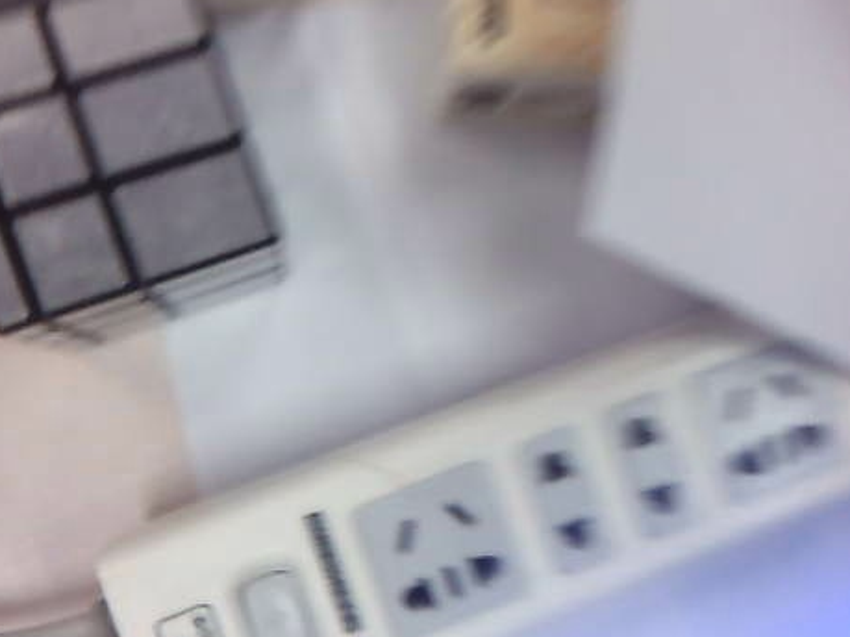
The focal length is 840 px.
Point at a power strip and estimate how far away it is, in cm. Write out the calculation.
Pixel: (413, 547)
Edge pixels: (461, 407), (548, 615)
Apparent span = √((548 - 461)² + (615 - 407)²) = 225 px
Actual span ≈ 5.4 cm
Depth = focal length · actual span / apparent span = 840 · 5.4 / 225 = 20.2 cm
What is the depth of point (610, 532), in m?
0.204
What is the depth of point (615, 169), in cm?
16.6
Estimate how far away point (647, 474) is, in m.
0.205
